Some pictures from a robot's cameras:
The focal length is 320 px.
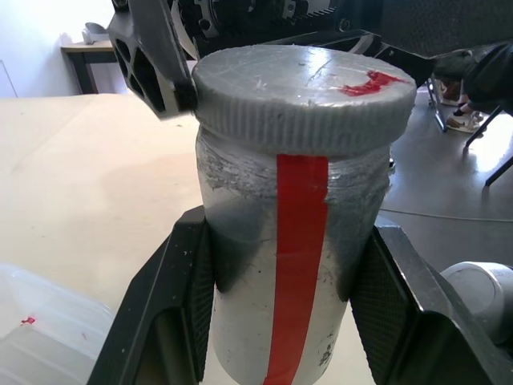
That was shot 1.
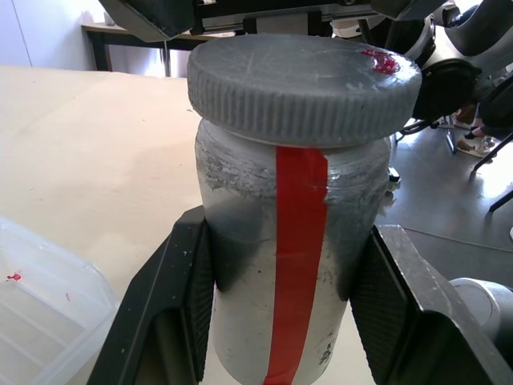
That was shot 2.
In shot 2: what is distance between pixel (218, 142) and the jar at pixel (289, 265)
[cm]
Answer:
3 cm
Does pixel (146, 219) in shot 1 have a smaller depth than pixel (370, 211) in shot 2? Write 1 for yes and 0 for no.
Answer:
0
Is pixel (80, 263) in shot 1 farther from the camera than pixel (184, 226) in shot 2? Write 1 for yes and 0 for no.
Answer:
1
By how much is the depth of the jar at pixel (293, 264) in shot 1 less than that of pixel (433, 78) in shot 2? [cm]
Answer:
22 cm
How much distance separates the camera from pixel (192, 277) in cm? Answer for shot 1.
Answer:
6 cm
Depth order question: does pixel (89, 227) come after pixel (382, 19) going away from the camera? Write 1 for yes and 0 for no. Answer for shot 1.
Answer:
1
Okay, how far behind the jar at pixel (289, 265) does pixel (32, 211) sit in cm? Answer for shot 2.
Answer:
19 cm
